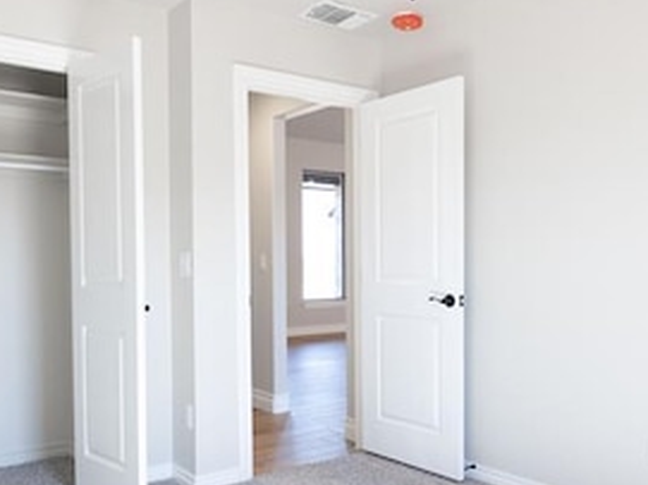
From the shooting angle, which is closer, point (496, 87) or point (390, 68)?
point (496, 87)

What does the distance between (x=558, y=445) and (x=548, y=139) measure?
1.43 metres

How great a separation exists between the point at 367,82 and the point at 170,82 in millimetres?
1148

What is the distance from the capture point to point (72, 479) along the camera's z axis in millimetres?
3764

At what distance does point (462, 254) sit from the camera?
11.8 feet

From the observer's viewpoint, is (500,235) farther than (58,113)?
No

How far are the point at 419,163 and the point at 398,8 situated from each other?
80 cm

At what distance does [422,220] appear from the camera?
377 cm

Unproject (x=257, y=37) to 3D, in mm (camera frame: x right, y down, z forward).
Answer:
(-338, -1066, 3869)

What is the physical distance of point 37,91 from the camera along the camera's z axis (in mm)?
4285

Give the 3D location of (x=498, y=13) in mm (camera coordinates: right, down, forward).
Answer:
(873, -1126, 3581)

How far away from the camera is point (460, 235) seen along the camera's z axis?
358 cm

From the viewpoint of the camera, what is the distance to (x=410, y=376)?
384 cm

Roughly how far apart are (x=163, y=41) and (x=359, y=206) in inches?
53.7

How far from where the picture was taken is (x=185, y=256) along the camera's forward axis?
365 centimetres

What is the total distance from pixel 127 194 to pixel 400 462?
6.73ft

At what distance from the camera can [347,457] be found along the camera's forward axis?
407cm

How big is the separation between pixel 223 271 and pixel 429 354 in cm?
116

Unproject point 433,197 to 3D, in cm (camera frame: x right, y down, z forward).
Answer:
(58, -23, 371)

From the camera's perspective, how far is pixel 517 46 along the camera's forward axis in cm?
348

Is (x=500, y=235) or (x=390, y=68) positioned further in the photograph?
(x=390, y=68)
